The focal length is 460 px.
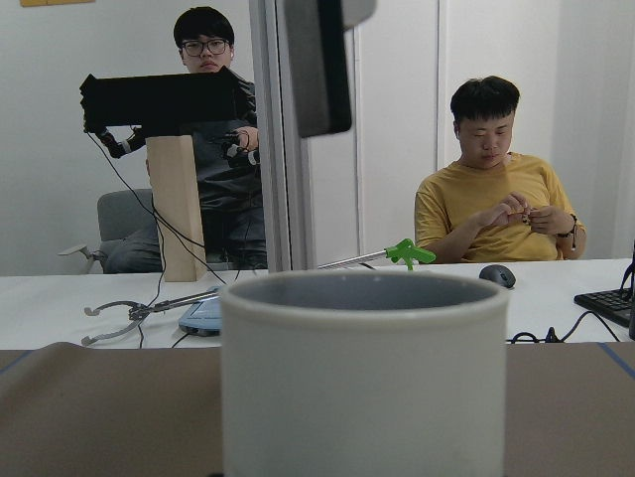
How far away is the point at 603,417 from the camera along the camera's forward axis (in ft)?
1.509

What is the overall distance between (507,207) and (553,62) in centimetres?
134.3

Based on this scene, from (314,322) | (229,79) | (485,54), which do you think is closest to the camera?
(314,322)

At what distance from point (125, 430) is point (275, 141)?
1.175 feet

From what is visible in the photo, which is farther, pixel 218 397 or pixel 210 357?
pixel 210 357

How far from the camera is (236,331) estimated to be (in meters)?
0.113

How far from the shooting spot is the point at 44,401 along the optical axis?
0.536 meters

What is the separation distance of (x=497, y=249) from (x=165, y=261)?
99.8 cm

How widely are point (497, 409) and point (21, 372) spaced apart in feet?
2.102

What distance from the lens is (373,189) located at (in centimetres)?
249.4

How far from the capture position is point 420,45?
231.9 centimetres

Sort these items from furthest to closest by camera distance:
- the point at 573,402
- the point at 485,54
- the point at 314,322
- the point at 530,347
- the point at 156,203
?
the point at 485,54, the point at 156,203, the point at 530,347, the point at 573,402, the point at 314,322

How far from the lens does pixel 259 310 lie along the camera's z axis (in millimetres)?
107

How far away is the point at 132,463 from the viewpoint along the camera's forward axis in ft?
1.412

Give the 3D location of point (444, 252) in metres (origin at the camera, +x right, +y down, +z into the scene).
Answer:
(0.400, 0.050, 1.455)

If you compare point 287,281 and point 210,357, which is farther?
point 210,357

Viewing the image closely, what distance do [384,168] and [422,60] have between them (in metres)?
0.574

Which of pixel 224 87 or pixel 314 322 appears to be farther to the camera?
pixel 224 87

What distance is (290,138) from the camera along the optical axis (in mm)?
551

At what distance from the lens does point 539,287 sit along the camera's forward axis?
42.96 inches

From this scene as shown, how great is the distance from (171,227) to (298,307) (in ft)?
3.740

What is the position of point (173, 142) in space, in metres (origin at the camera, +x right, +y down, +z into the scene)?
(-0.380, -0.246, 1.197)

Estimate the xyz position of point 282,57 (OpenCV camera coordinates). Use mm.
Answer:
(-42, -207, 528)
